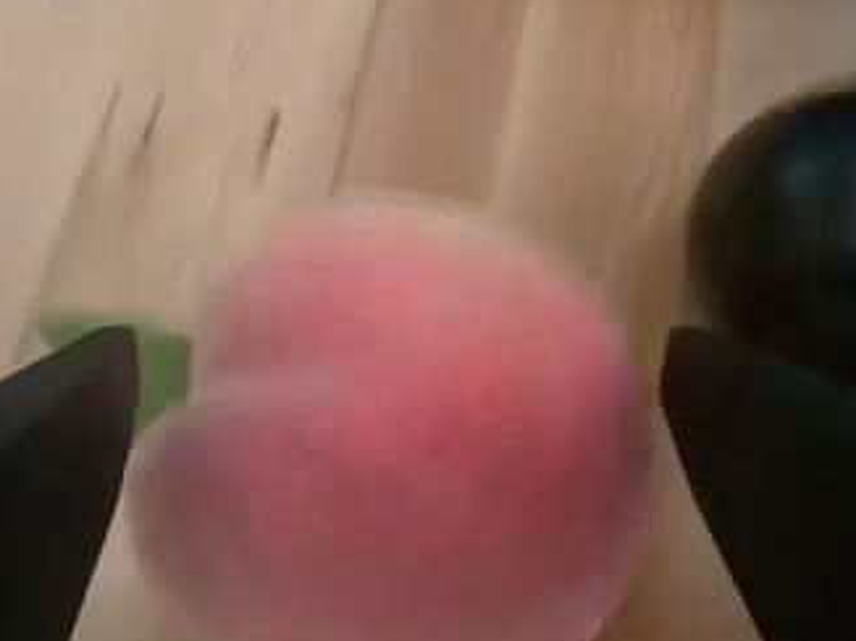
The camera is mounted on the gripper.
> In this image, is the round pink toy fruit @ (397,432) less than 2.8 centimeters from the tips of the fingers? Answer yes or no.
Yes.
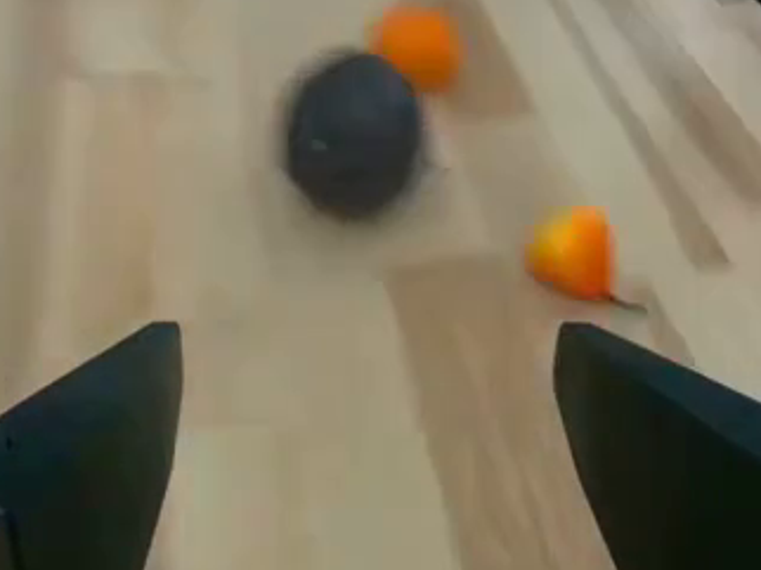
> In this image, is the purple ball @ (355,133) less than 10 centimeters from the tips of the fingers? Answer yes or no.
No.
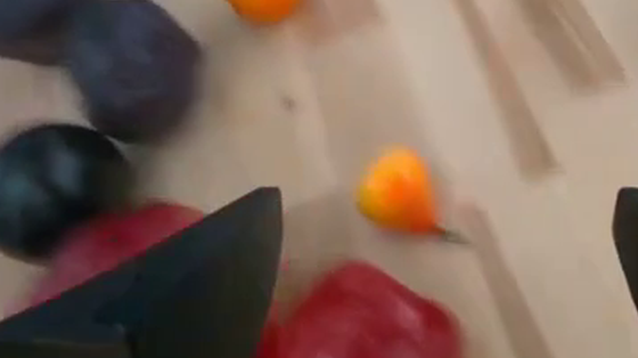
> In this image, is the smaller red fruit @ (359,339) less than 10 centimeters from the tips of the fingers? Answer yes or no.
Yes.
